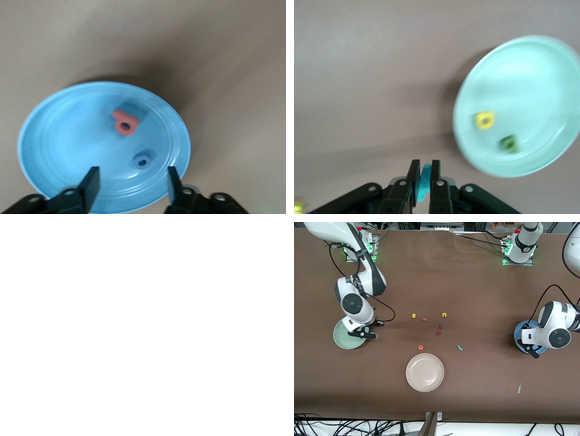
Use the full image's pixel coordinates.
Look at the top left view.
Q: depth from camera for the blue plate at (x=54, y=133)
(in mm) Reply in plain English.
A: The blue plate at (x=54, y=133) is at a depth of 205 mm.
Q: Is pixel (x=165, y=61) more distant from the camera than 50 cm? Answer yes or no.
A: No.
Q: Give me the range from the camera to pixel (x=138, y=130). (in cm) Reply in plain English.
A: In this image, the depth of pixel (x=138, y=130) is roughly 21.4 cm.
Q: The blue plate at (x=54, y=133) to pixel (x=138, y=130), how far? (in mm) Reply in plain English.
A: Going straight from the blue plate at (x=54, y=133) to pixel (x=138, y=130) covers 101 mm.
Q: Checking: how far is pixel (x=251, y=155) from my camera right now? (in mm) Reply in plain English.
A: In camera coordinates, pixel (x=251, y=155) has a depth of 258 mm.
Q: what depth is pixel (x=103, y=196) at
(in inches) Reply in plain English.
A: The estimated depth of pixel (x=103, y=196) from the camera is 9.7 in.
